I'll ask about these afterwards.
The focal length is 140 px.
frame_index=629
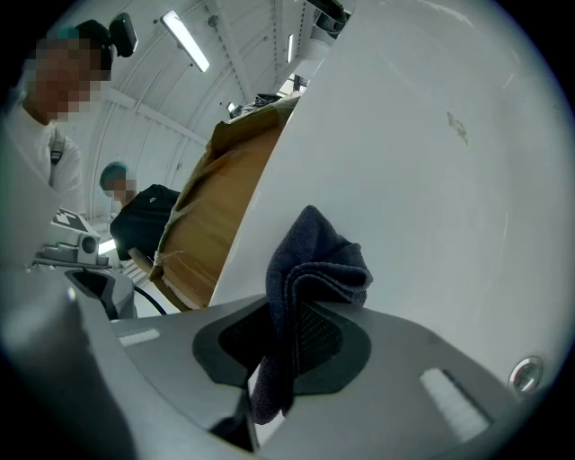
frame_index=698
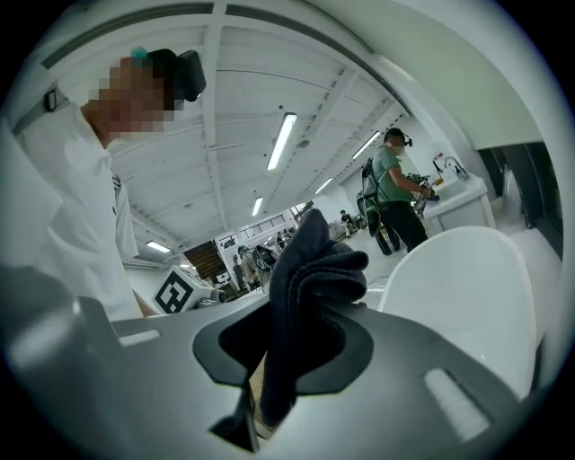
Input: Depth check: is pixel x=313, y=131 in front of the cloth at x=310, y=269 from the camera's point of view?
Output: No
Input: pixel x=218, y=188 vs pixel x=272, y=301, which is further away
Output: Pixel x=218, y=188
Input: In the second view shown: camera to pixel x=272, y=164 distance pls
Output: 246.7 cm
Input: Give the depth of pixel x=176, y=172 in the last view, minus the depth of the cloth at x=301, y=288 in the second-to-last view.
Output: 166.0 cm
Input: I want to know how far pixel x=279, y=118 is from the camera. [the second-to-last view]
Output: 17.6 cm
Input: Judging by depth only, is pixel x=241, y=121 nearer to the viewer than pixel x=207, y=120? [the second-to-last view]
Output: Yes
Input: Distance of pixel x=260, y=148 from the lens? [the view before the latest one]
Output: 19.0 cm
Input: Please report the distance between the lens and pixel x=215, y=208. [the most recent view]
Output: 348.6 cm
